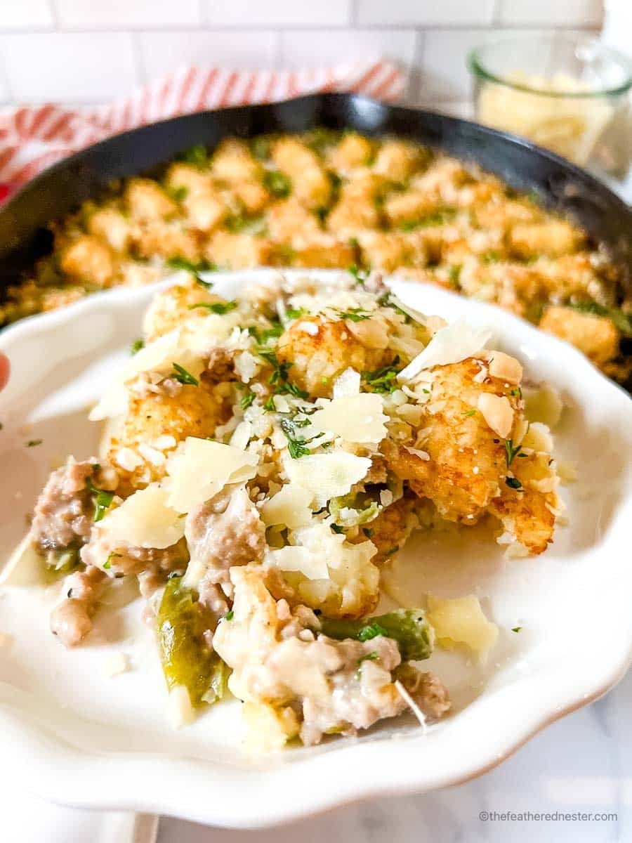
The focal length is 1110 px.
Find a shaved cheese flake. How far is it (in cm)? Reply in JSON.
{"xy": [447, 348], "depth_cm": 26.1}
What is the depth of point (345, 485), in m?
0.248
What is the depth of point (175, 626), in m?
0.246
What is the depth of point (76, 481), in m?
0.264
